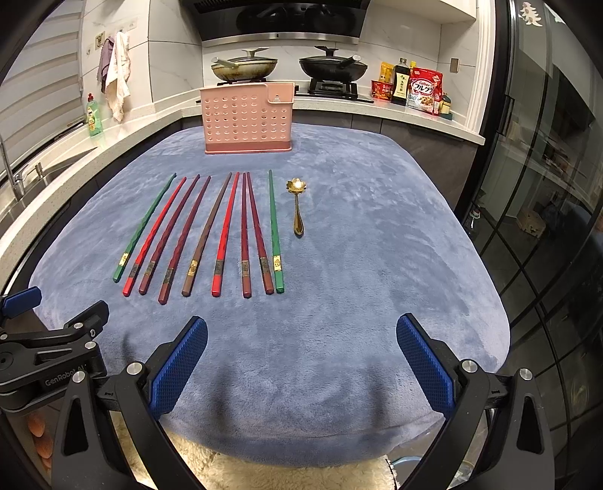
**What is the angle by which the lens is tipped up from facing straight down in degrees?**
47 degrees

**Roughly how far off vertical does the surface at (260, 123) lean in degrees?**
1 degree

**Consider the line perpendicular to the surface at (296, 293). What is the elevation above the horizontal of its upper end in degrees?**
90 degrees

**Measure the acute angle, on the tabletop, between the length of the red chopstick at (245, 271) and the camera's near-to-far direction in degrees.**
14 degrees

